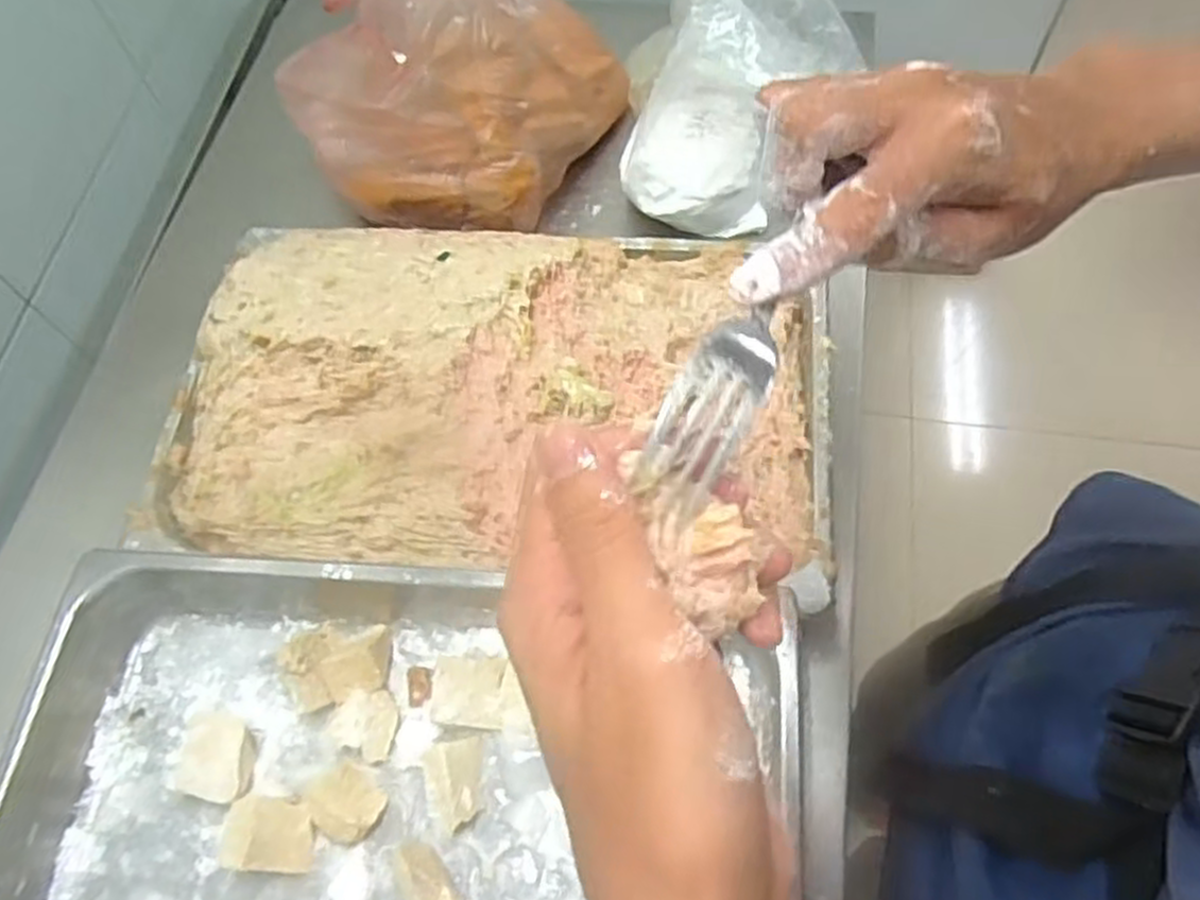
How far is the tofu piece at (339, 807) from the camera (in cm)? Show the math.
Edges: (317, 775), (361, 840)
True size ~ 5.4 cm
Size in the image = sqrt((361 - 317)**2 + (840 - 775)**2) = 78 px
Focal length ~ 840 px
Distance from the camera = focal length * true size / size in the image = 840 * 5.4 / 78 = 58.2 cm
